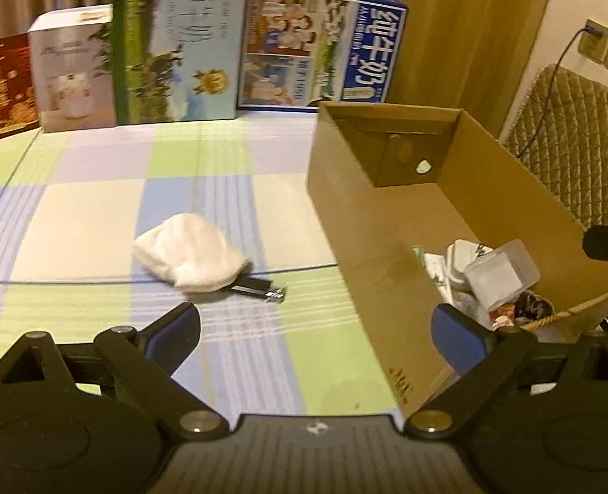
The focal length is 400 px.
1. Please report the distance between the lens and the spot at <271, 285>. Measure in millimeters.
402 mm
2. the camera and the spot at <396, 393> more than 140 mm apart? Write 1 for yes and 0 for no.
1
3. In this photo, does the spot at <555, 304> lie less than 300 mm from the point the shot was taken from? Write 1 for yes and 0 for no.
0
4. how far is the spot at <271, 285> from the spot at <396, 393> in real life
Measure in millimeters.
164 mm
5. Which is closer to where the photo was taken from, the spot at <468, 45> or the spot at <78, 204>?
the spot at <78, 204>
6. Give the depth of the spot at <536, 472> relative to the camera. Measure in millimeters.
45 mm
